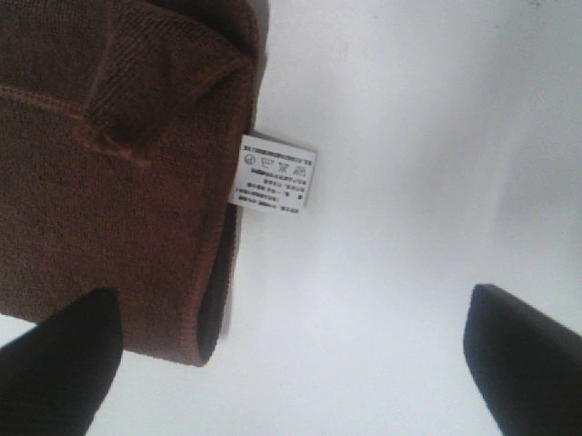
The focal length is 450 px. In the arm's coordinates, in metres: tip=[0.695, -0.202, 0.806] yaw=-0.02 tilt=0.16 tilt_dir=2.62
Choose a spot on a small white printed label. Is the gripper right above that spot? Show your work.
Small white printed label: pixel (275, 172)
Where the gripper would land: (309, 239)
Offset right in the picture ≈ -0.013 m
Offset up in the picture ≈ 0.029 m
Picture right, in the arm's axes = (cos(yaw), sin(yaw)) = (cos(-0.02), sin(-0.02)) = (1.000, -0.020)
Picture up, in the arm's axes = (-sin(yaw), cos(yaw)) = (0.020, 1.000)
Move = offset right × picture right + offset up × picture up = -0.013 × (1.000, -0.020) + 0.029 × (0.020, 1.000) = (-0.012, 0.029) m
New position = tip + move = (0.695, -0.202) + (-0.012, 0.029) = (0.683, -0.173) m
Length of the move = √((-0.012)² + 0.029²) = 0.031 m
Lined up (within 0.02 m)? 0.031 ≥ 0.02, so no
